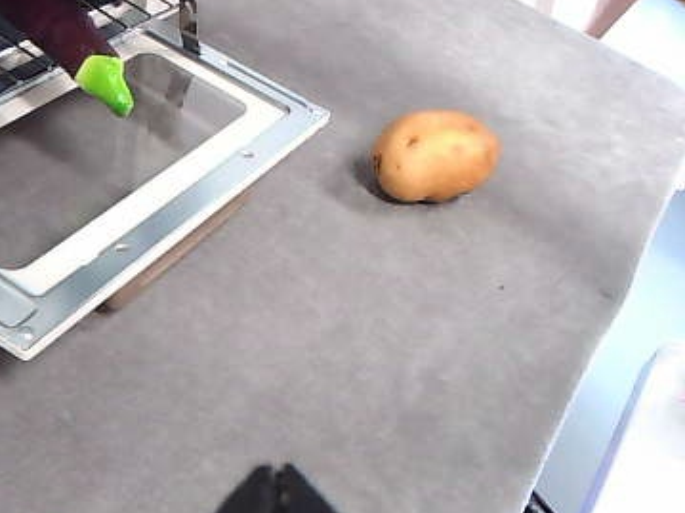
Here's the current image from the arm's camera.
Q1. Need the potato's length.
a: 8.8 centimetres
b: 19.5 centimetres
c: 13.1 centimetres
A1. a

Q2. How much is the width of the potato?
a: 10.7 centimetres
b: 2.0 centimetres
c: 6.1 centimetres
d: 3.5 centimetres
A2. c

Q3. Tell me the distance from the viewpoint to the potato.
a: 126.4 centimetres
b: 58.1 centimetres
c: 26.7 centimetres
d: 12.3 centimetres
A3. b

